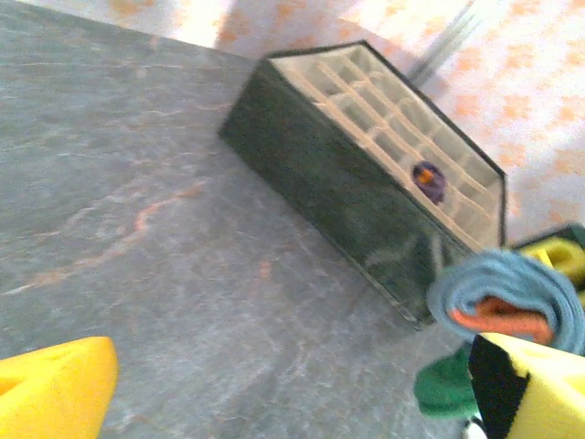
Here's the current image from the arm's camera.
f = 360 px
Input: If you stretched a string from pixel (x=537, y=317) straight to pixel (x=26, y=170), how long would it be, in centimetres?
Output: 32.9 cm
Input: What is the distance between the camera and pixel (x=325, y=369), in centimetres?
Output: 30.2 cm
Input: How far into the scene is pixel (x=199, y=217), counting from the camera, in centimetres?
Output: 32.4 cm
